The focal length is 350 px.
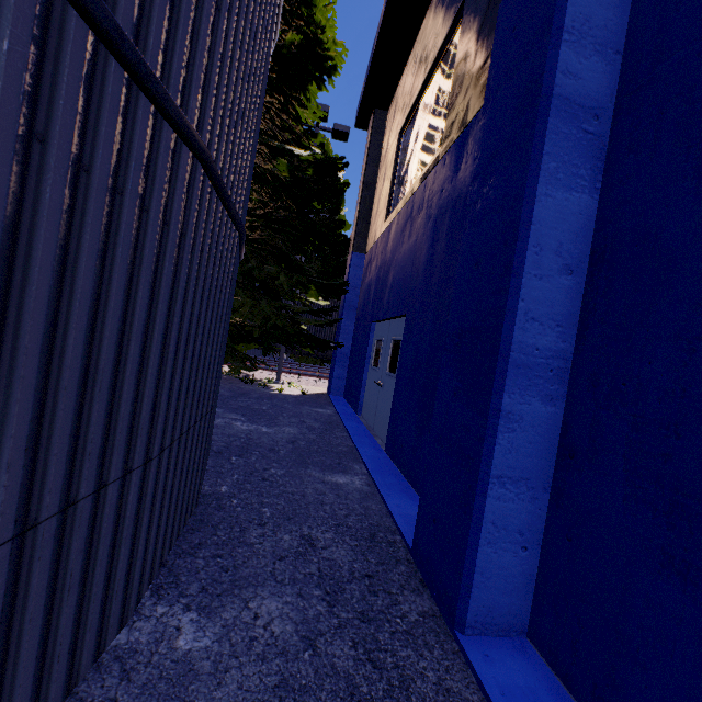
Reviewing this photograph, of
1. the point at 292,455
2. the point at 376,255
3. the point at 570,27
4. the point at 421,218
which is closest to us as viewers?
the point at 570,27

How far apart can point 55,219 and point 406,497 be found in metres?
4.31

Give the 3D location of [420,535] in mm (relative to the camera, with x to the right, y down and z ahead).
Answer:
(612, 1625, 3086)

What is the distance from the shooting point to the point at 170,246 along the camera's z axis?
188cm

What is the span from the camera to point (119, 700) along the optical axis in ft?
5.39

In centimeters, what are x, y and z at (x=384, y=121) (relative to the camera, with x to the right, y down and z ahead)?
(116, -795, 1215)

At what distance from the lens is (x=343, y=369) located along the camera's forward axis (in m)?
12.2

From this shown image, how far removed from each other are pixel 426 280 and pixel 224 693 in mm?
5046

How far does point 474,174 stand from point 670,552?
116 inches

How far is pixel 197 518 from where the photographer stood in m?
3.28

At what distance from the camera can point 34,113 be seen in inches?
41.1

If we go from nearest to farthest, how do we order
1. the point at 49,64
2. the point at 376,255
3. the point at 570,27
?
the point at 49,64, the point at 570,27, the point at 376,255

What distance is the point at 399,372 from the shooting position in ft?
20.1

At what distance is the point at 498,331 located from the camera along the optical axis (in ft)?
7.79

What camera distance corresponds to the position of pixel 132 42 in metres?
1.36

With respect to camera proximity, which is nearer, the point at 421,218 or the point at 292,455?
the point at 292,455

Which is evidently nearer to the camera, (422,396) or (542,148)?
(542,148)

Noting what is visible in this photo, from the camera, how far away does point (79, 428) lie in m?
1.43

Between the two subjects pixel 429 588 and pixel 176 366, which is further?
pixel 429 588

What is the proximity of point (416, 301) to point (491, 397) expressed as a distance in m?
3.70

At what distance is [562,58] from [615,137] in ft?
2.03

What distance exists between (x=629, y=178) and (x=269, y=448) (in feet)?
17.4

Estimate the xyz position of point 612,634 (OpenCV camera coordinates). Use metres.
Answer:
(1.35, 1.46, 1.81)
